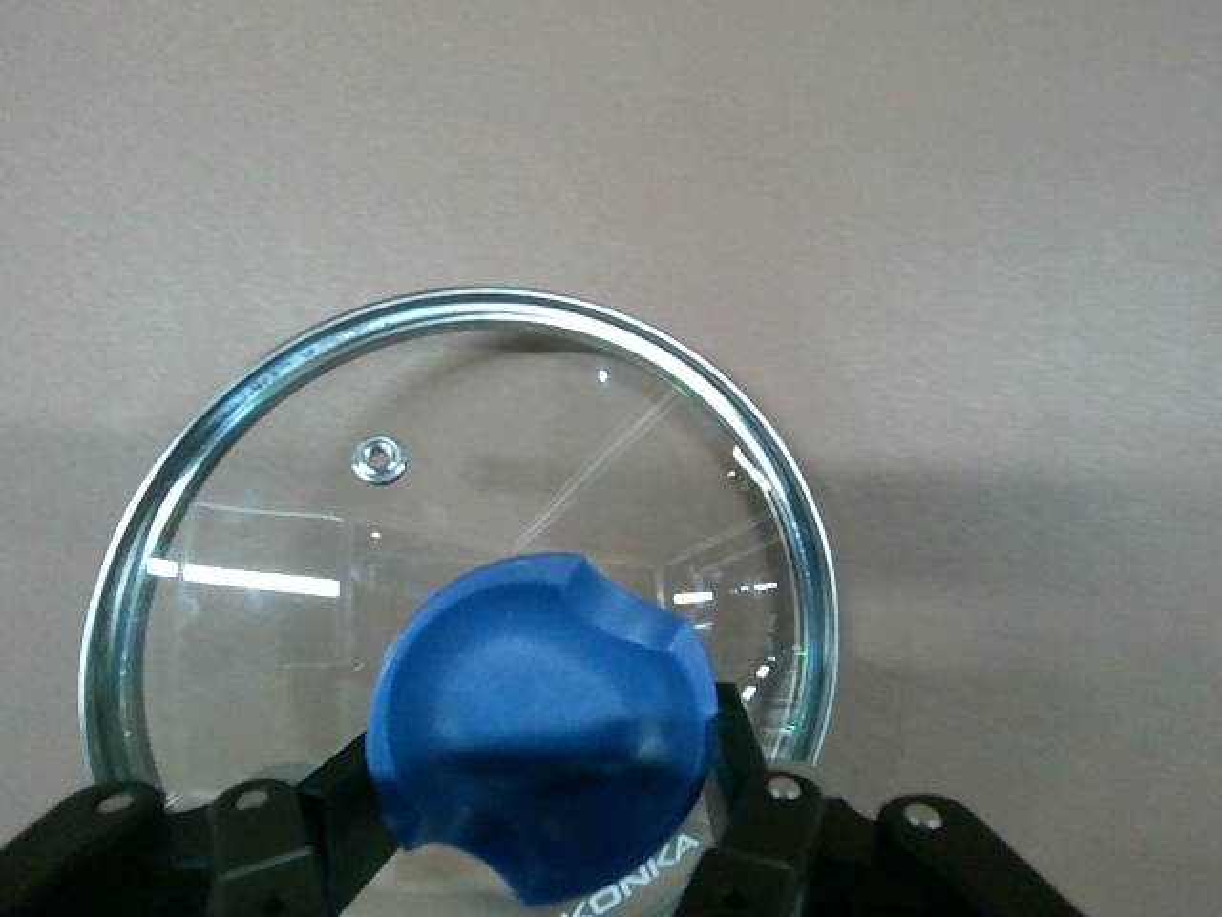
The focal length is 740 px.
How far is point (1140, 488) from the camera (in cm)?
20.6
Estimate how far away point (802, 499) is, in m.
0.195
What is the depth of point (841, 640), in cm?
20.8
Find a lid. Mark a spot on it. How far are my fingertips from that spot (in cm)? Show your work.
Where the fingertips would meet: pixel (570, 746), depth ≈ 16.4 cm
Lid: pixel (430, 438), depth ≈ 19.8 cm
Forward = object depth − fingertip depth = 19.8 − 16.4 = 3.4 cm
Right of the fingertips ≈ -3.9 cm
Down from the fingertips ≈ -7.0 cm
Straight-line distance = √(forward² + right² + down²) = √(3.4² + (-3.9)² + (-7.0)²) = 8.7 cm
